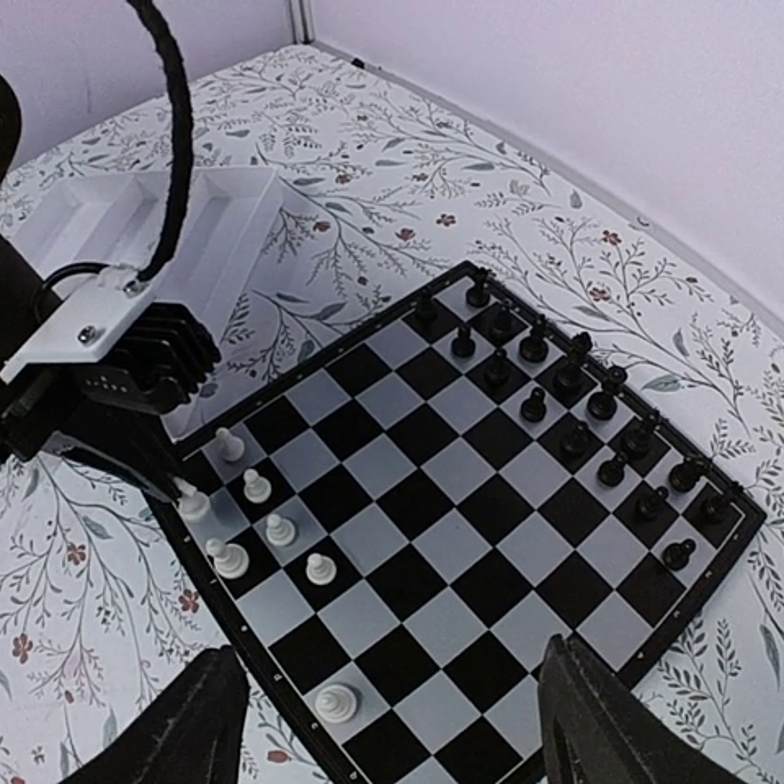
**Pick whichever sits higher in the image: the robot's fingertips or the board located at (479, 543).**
In the image, the board located at (479, 543) appears higher than the robot's fingertips.

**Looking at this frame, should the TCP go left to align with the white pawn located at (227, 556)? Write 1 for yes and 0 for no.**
1

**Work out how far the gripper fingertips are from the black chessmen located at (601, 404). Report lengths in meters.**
Roughly 0.268 m.

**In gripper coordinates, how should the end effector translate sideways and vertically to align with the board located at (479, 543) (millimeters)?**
The in-plane displacement from the gripper axis to the board located at (479, 543) amounts to 52 mm right and 110 mm down.

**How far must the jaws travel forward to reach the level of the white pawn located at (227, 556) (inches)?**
The white pawn located at (227, 556) is 6.2 in ahead.

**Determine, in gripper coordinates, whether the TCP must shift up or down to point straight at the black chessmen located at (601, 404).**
In the gripper frame, the vertical direction toward the black chessmen located at (601, 404) is down.

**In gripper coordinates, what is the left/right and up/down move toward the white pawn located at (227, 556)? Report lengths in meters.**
To center the white pawn located at (227, 556) on the tool axis, the gripper moves 0.083 m left and 0.115 m down.

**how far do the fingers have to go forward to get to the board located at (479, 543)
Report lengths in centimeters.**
16.3 cm from the fingertips.

